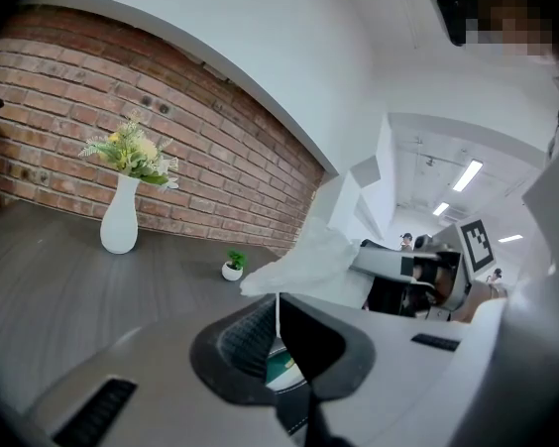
| pixel 329,267 distance to camera (centimeters) | 14 |
| pixel 227,117 distance to camera (centimeters) | 53 |
| straight-line distance pixel 258,96 to pixel 223,198 (centimeters) | 47 |
| point-to-point distance pixel 229,128–pixel 329,267 (centimeters) | 67 |
